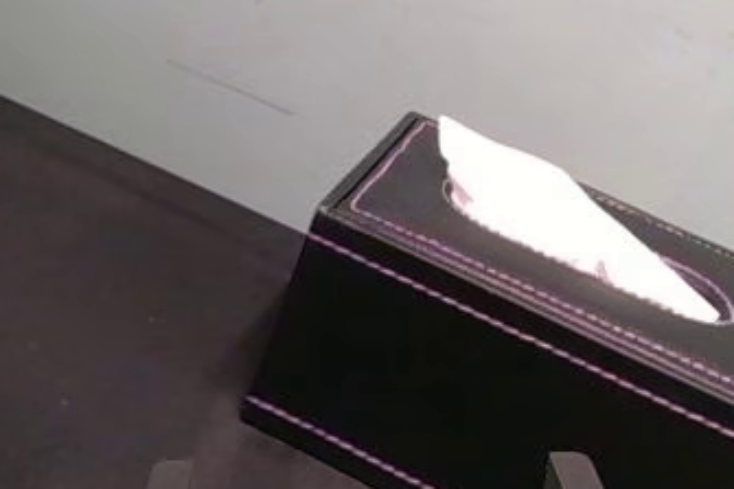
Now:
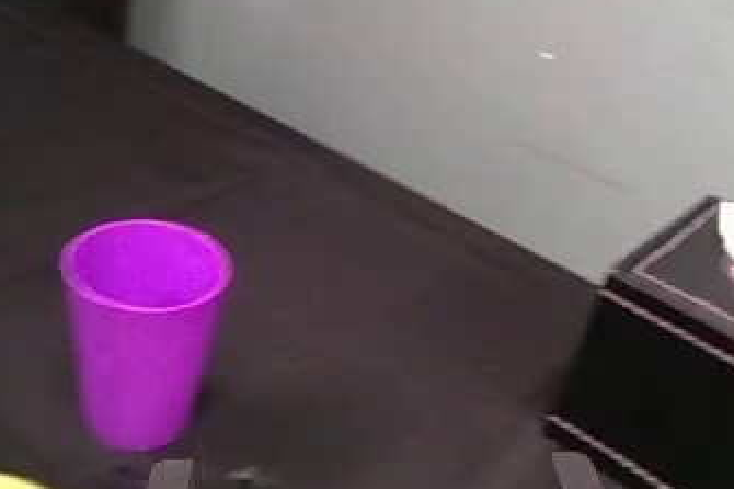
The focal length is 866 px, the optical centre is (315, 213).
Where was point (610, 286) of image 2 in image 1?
[317, 227]
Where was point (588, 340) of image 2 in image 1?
[290, 296]
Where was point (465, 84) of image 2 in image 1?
out of view
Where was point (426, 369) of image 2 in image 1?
[81, 353]
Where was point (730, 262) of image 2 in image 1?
[453, 189]
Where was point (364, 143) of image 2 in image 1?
out of view
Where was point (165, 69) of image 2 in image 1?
out of view
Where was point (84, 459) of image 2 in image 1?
out of view
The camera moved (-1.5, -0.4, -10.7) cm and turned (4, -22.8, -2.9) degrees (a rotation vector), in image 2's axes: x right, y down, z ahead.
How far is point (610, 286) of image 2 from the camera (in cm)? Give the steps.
In image 1: (317, 227)
Lens distortion: small
Corrected for the turn = (317, 227) rotated by (-4, 22.8, 2.9) degrees = (680, 302)
Shift in x = 680 - 610 = 70 px
Pixels from centre = 680 - 315 = 365 px
Depth = (focal length * move right - pixels from centre * move ahead) / shift = (866 * (-1.5) - 365 * (-10.7)) / 70 = (-1299 - (-3905.5)) / 70 = 2606.5 / 70 = 37.2 cm
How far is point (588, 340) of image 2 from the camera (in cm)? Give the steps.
In image 1: (290, 296)
Lens distortion: small
Corrected for the turn = (290, 296) rotated by (-4, 22.8, 2.9) degrees = (645, 374)
Shift in x = 645 - 588 = 57 px
Pixels from centre = 645 - 315 = 330 px
Depth = (focal length * move right - pixels from centre * move ahead) / shift = (866 * (-1.5) - 330 * (-10.7)) / 57 = (-1299 - (-3531)) / 57 = 2232 / 57 = 39.2 cm
